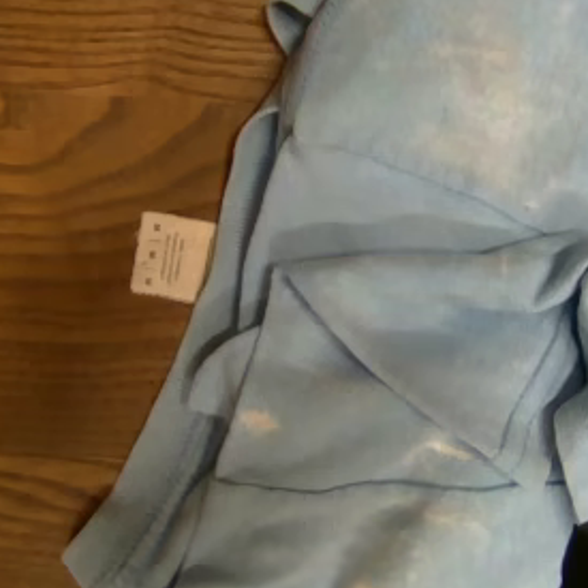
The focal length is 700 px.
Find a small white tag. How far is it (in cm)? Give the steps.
Pixel: (165, 276)
Opposite edges: (164, 296), (179, 216)
Apparent size = sqrt((179 - 164)**2 + (296 - 216)**2) = 81 px
True size ~ 2.6 cm
Distance = focal length * true size / apparent size = 700 * 2.6 / 81 = 22.5 cm
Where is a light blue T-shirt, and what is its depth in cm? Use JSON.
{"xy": [556, 317], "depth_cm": 20.2}
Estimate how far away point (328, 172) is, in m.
0.22
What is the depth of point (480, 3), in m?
0.21
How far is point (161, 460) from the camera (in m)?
0.23
